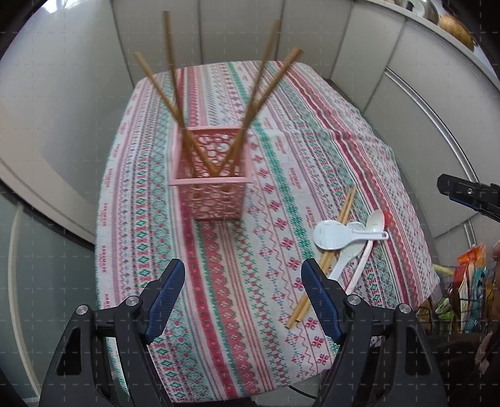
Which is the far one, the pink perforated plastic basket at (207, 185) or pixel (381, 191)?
pixel (381, 191)
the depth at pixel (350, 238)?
about 0.25 metres
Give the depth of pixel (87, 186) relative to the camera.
about 0.44 metres
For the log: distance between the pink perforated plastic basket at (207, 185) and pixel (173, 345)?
about 0.20 metres
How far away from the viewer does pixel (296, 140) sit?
about 0.33 metres
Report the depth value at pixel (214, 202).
about 0.22 metres
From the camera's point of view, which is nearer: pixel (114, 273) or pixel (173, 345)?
pixel (173, 345)
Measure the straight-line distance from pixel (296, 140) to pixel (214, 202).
about 0.21 metres
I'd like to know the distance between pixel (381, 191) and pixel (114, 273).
about 0.48 metres
